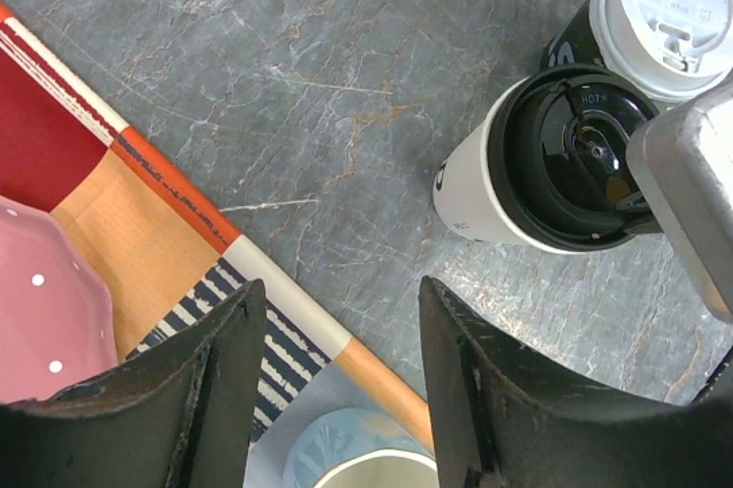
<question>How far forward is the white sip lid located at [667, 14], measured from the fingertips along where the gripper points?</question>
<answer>0.186 metres</answer>
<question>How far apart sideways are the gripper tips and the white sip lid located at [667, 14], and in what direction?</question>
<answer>0.175 metres to the right</answer>
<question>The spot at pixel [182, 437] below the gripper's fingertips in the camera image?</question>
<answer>yes</answer>
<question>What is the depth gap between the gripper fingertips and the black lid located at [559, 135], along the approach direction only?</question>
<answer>0.100 metres</answer>
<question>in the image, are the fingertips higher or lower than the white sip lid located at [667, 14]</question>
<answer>lower</answer>
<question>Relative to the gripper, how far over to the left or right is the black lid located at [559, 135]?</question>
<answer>0.097 metres to the right</answer>
